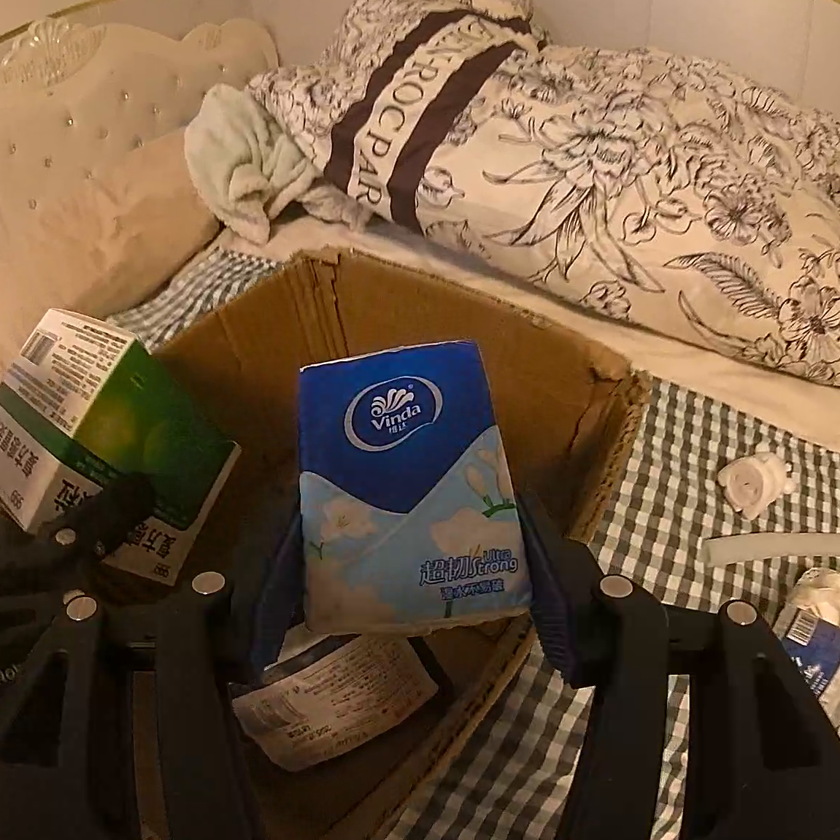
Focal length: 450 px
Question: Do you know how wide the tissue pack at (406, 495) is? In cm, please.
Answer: around 5.0 centimetres

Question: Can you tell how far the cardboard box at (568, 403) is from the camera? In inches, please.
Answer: around 9.2 inches

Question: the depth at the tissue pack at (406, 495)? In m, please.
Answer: around 0.102 metres

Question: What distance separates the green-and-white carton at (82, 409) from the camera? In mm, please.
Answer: around 116 millimetres

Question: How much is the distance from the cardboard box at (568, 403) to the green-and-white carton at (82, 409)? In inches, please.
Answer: around 8.8 inches

